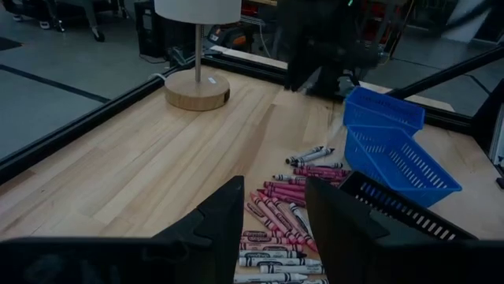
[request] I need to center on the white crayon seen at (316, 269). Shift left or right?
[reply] right
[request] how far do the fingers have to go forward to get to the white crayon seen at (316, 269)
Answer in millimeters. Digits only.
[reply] 123
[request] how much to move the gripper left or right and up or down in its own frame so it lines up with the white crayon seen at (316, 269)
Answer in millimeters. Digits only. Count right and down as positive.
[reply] [60, 173]
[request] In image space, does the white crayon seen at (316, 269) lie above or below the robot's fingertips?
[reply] below
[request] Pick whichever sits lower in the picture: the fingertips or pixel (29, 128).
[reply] the fingertips
